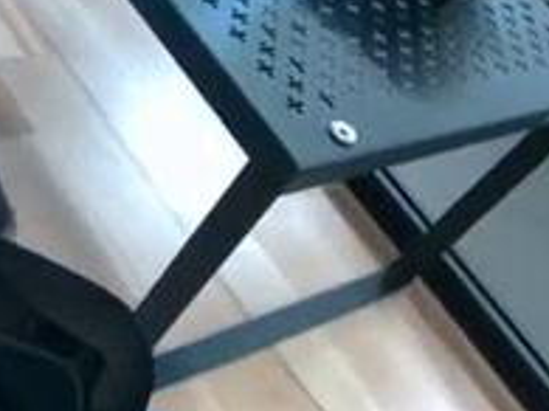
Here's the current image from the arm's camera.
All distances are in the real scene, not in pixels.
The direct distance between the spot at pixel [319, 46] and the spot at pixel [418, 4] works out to 8.0 centimetres.
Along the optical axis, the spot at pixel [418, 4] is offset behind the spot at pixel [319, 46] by 6.5 centimetres.
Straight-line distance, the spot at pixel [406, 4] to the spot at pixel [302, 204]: 17.0 centimetres.
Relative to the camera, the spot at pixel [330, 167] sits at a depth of 29.3 centimetres.
